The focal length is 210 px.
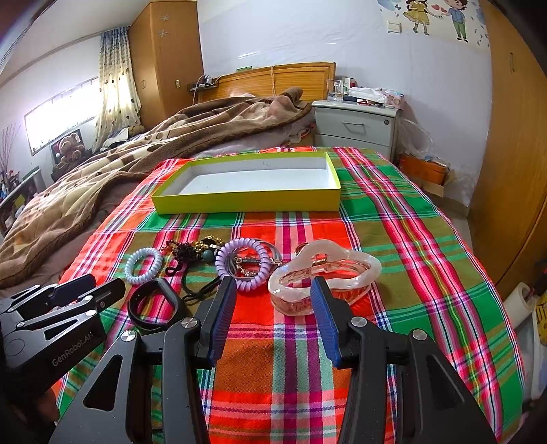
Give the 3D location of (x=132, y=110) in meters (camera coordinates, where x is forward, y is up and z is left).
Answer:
(1.827, 1.438, 1.689)

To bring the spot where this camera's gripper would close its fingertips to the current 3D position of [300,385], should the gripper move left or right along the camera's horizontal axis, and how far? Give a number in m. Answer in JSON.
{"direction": "right", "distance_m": 0.018}

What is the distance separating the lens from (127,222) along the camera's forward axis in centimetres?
29.4

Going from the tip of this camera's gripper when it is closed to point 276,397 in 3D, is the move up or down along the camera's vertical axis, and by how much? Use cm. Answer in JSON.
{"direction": "down", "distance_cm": 7.6}

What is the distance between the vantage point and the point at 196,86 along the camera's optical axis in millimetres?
1618

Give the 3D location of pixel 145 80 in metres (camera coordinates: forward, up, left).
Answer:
(1.507, 1.592, 1.343)

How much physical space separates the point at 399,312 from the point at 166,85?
7.520 feet

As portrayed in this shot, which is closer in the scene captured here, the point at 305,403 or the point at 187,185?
the point at 305,403

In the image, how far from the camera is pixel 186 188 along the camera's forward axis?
0.362 m

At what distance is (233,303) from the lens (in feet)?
0.358

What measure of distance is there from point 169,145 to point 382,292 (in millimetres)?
701

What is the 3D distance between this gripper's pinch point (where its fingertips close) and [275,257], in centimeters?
8.4

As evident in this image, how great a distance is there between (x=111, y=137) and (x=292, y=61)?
2106 millimetres

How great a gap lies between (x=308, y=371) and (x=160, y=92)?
2254 millimetres

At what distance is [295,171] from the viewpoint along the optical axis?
14.66 inches

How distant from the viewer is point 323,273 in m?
0.181

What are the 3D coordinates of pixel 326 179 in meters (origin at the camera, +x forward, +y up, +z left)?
(0.339, 0.084, -0.092)

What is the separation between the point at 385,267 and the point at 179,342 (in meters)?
0.195

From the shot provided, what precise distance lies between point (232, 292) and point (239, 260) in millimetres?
95

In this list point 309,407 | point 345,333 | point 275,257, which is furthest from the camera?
point 275,257

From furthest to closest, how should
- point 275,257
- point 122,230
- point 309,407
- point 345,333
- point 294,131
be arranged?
point 294,131 > point 122,230 > point 275,257 > point 309,407 > point 345,333

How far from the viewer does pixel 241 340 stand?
14.4 cm

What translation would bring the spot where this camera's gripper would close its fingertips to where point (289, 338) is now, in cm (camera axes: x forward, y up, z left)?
(1.4, -4.6, -1.2)

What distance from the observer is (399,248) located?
0.678 ft

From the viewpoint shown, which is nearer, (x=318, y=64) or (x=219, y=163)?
(x=219, y=163)

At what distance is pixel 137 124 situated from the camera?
196.5 centimetres
